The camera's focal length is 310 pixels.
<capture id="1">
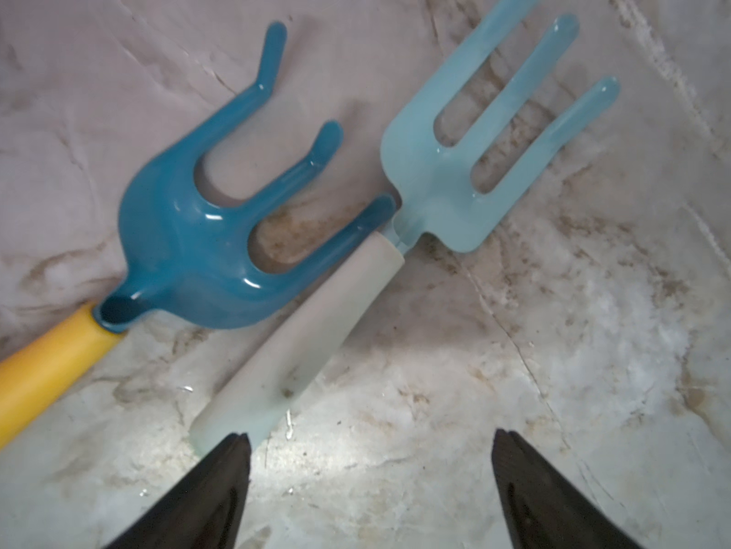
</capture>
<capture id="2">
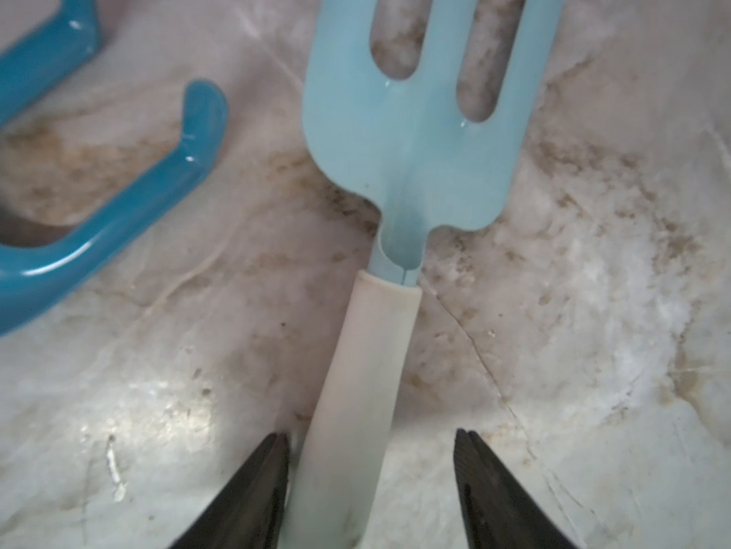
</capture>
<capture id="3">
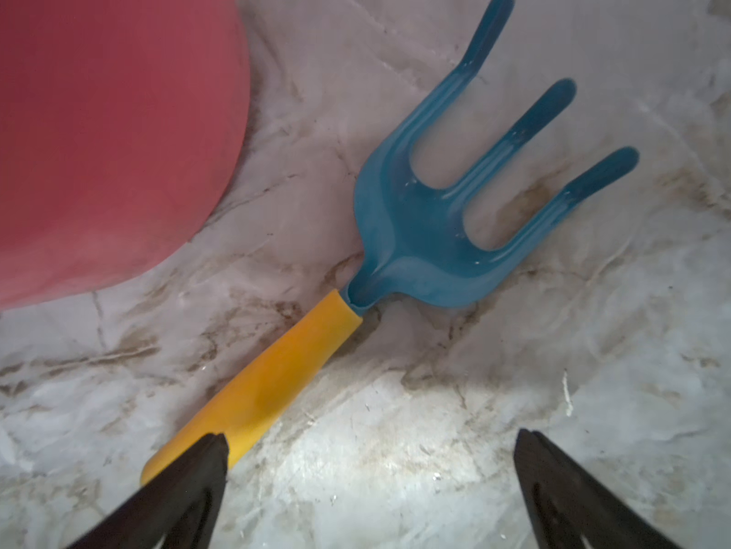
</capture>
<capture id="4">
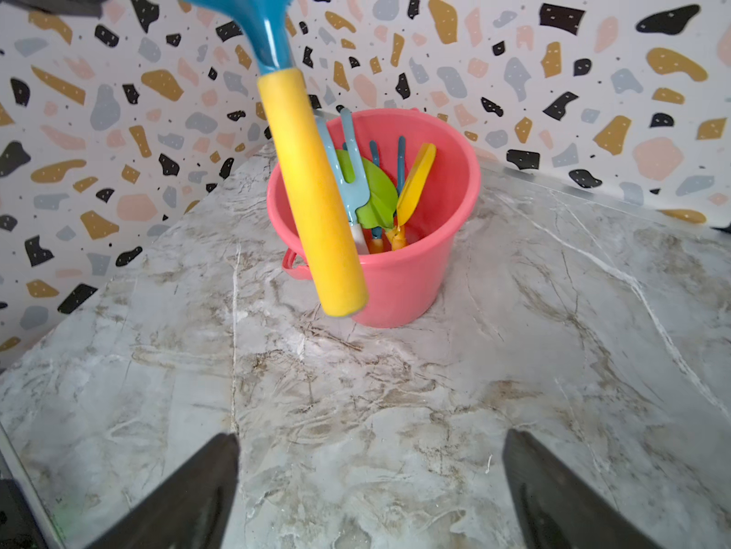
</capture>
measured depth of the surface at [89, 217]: 532 mm.
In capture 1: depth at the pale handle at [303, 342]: 116 mm.
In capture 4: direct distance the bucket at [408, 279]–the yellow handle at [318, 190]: 176 mm.
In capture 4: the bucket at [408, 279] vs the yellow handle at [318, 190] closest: The yellow handle.
